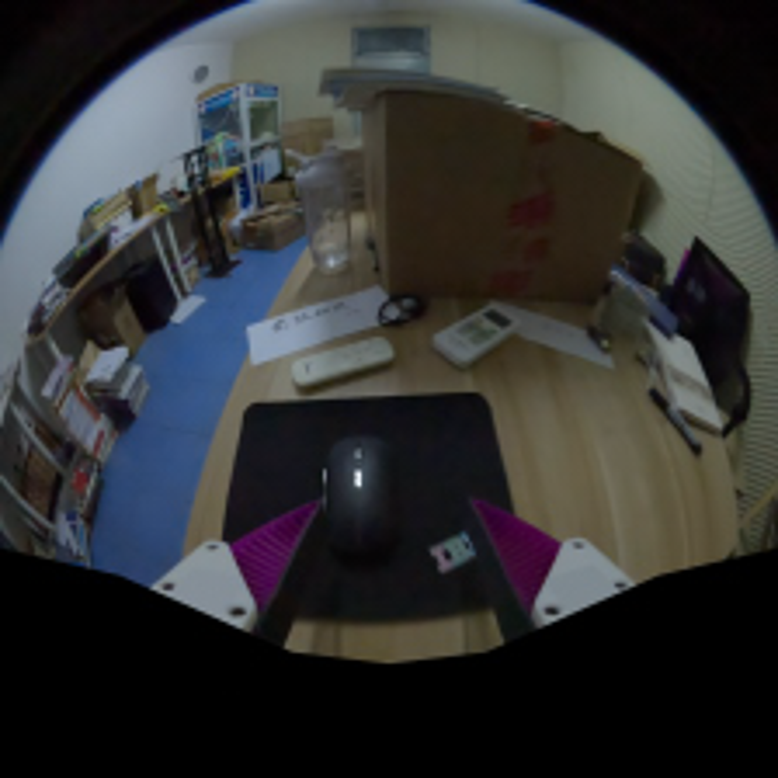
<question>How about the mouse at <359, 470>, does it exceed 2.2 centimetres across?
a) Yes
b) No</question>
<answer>a)</answer>
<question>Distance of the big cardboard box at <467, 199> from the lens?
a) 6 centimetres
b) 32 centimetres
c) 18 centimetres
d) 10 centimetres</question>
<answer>b)</answer>
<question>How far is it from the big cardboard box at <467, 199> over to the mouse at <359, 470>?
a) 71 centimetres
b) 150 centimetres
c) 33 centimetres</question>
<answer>c)</answer>
